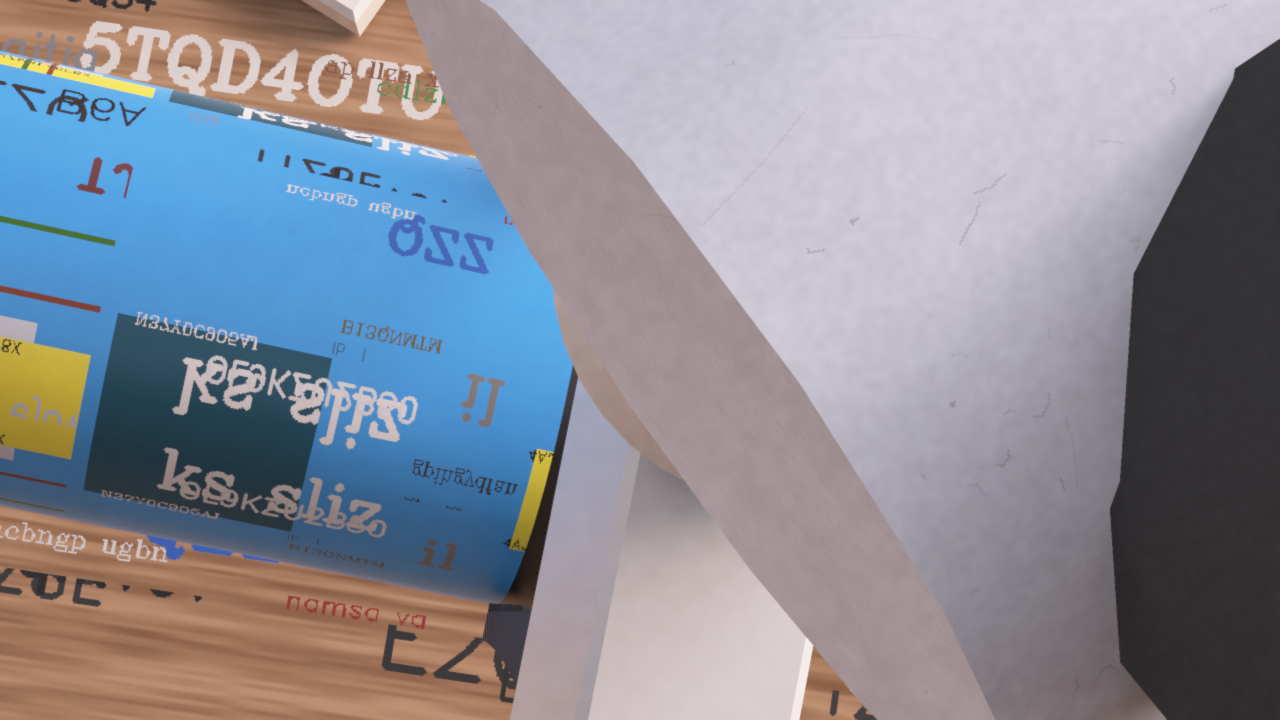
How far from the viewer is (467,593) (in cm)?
47.1

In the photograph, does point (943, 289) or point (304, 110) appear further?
point (304, 110)

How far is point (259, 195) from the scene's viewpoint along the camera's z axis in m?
0.445

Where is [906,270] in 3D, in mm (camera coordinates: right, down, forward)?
(15, -5, 150)

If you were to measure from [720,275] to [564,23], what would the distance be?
0.019m

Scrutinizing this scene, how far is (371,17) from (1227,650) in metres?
0.595

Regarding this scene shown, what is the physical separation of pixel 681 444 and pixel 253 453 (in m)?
0.248

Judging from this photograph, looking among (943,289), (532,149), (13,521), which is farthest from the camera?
(13,521)

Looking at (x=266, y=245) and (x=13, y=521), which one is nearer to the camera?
(x=266, y=245)

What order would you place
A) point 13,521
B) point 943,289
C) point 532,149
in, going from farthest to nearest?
point 13,521, point 532,149, point 943,289

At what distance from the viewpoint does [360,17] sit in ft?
2.346

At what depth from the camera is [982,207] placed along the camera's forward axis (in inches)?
5.93

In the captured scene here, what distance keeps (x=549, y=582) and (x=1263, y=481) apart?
0.196 meters

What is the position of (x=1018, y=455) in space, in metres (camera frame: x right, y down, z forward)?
(0.021, 0.005, 0.152)

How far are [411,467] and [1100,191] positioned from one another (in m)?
0.303

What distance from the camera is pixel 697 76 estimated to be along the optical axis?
0.153 metres

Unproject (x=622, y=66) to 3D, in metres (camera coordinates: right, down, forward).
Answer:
(-0.001, -0.017, 0.155)

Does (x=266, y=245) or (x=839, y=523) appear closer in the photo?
(x=839, y=523)

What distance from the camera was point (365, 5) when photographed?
0.715m

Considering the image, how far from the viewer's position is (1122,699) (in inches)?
6.52

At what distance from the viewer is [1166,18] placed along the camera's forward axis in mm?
153

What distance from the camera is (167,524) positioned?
458mm
